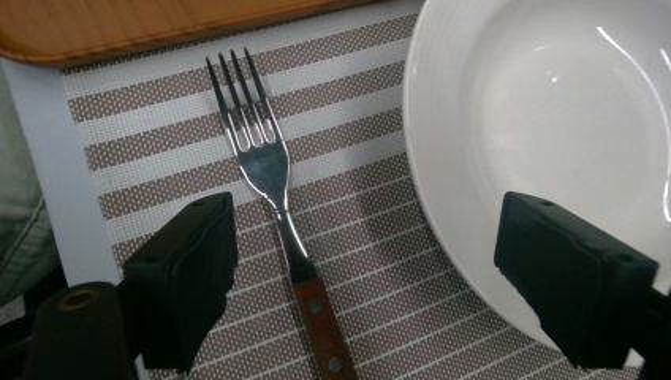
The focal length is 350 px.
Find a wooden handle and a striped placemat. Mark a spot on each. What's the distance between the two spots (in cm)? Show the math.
Wooden handle: at (331, 352), depth: about 15.0 cm
Striped placemat: at (424, 333), depth: about 16.8 cm
Gap in the image plane: about 4.6 cm
Depth gap = 16.8 - 15.0 = 1.8 cm
Distance = sqrt(gap in the image plane^2 + depth gap^2) = sqrt(4.6^2 + 1.8^2) = 4.9 cm
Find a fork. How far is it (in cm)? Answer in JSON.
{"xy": [257, 140], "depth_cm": 16.2}
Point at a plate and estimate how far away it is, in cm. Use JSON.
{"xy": [537, 84], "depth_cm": 17.9}
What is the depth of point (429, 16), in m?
0.144
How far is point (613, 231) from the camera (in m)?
0.179
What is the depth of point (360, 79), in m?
0.174
